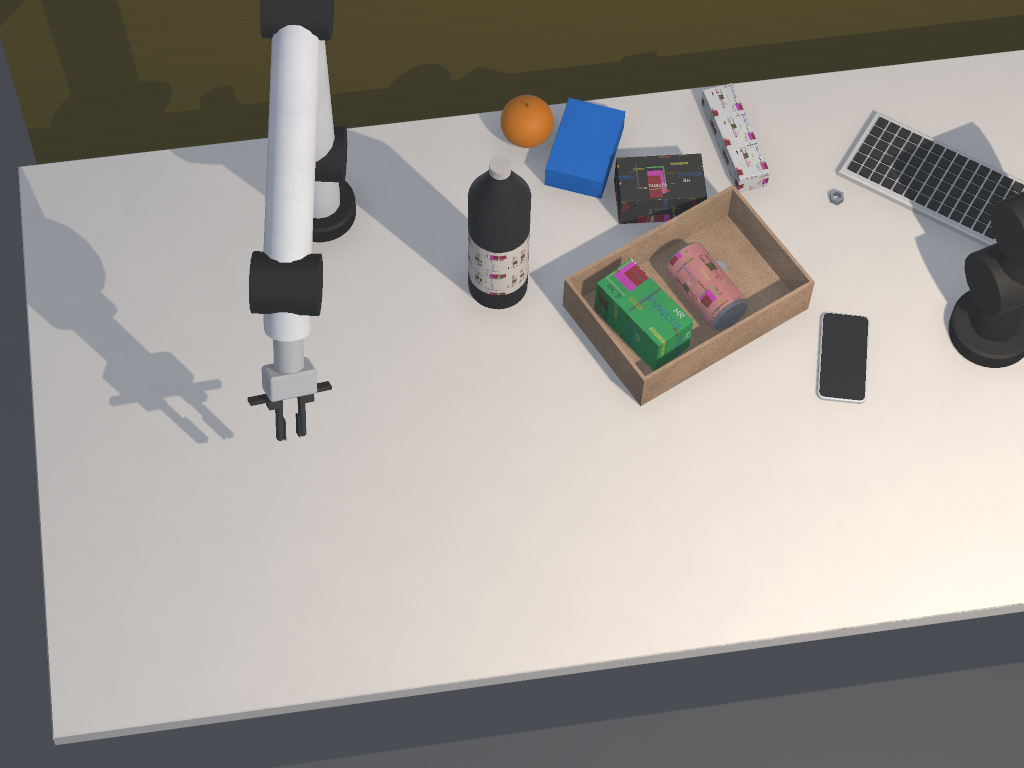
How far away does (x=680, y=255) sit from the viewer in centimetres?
333.5

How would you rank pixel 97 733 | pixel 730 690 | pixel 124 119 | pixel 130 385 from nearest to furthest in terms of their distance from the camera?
pixel 97 733 → pixel 130 385 → pixel 124 119 → pixel 730 690

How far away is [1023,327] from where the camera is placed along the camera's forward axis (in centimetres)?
332.1

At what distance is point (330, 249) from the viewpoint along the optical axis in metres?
3.41

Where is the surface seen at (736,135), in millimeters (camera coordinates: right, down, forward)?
(339, -376, 3471)

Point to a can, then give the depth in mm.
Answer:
[706,286], 3310 mm

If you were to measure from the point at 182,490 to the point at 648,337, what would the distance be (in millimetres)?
690

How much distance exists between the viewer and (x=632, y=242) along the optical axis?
131.25 inches

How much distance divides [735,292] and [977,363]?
0.37 m

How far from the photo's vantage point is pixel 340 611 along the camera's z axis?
3.13m

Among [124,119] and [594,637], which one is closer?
[594,637]

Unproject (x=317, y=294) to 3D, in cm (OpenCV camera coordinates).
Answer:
(-25.1, -11.6, 296.4)

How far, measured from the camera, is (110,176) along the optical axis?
3465mm

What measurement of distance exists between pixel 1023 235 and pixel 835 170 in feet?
1.70

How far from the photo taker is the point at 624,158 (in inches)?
134.63

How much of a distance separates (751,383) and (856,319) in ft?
0.62

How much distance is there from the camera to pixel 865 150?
3488mm
